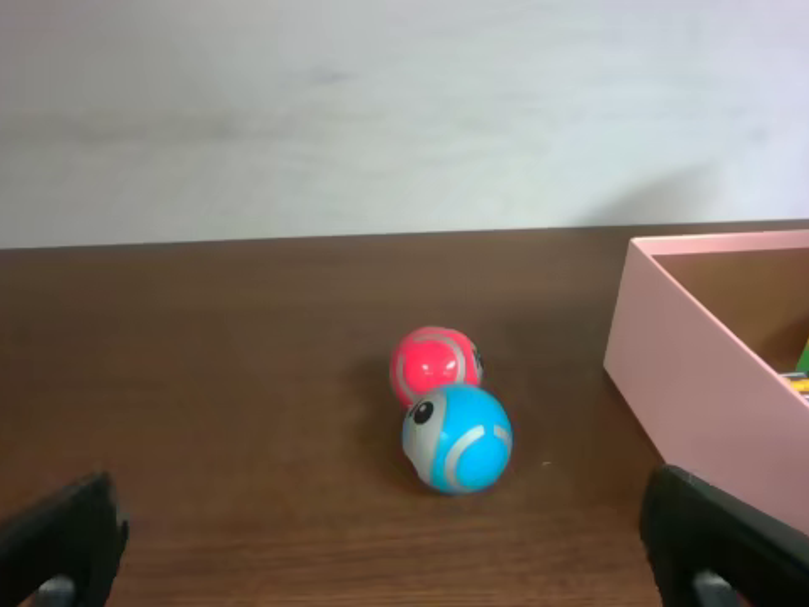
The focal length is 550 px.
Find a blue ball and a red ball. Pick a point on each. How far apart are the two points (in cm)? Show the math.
Blue ball: pixel (459, 430), depth ≈ 27.6 cm
Red ball: pixel (437, 361), depth ≈ 32.9 cm
Offset in the image plane ≈ 3.0 cm
Depth offset = 32.9 − 27.6 = 5.3 cm
Total distance = √(offset in the image plane² + depth offset²) = √(3.0² + 5.3²) = 6.1 cm
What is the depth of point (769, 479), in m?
0.232
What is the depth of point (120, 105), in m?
0.553
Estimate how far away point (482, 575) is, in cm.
26.2
